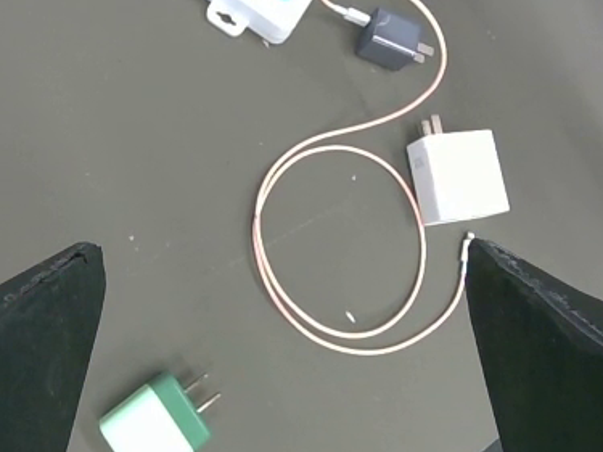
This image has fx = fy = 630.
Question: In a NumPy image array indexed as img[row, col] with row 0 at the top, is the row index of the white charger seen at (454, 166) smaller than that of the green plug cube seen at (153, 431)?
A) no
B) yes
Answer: B

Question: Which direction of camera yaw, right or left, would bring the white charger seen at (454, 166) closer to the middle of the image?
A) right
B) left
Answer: A

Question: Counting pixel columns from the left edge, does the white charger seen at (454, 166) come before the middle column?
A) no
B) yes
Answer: A

